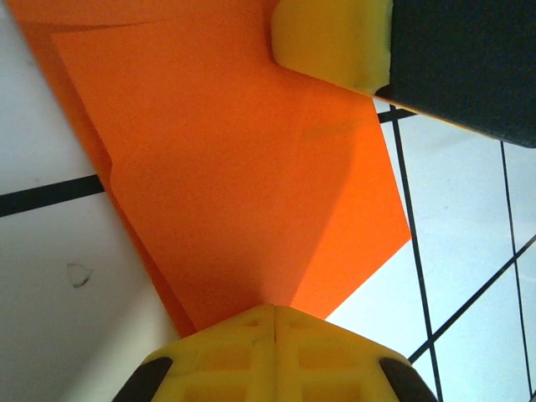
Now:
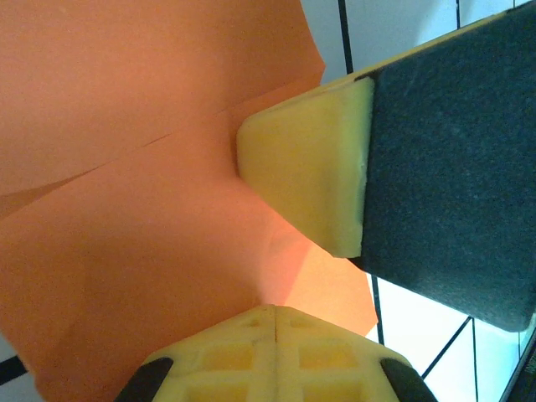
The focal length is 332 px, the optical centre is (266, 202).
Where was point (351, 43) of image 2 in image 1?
out of view
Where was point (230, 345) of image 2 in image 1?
moved
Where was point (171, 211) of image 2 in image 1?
[216, 80]
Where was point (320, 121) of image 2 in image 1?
out of view
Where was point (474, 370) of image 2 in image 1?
[521, 319]
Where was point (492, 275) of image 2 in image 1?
[513, 74]
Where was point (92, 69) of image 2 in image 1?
out of view
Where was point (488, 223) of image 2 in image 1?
[505, 18]
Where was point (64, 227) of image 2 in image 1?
[131, 74]
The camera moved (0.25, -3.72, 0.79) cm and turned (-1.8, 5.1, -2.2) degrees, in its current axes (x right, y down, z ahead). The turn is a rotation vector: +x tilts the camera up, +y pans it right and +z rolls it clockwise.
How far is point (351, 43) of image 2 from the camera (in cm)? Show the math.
Same point in image 1: out of view, so can't triangulate
Estimated depth ≈ 11.5 cm
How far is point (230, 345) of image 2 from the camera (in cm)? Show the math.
Same point in image 1: it moved, so can't triangulate
Estimated depth ≈ 7.1 cm
